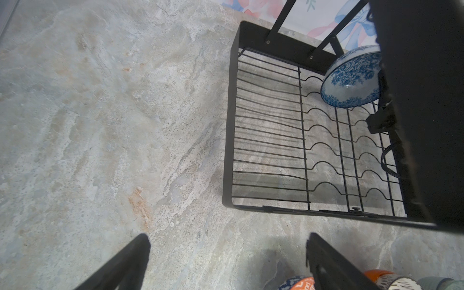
If this photo were printed on thin paper and viewed from the printed side, on which side would the dish rack at [302, 157] be: right or left?
right
With sorted(objs, key=lambda o: -o.x), would the blue-white floral bowl at [350, 83] appear after or before a detection at the image's centre column?
before
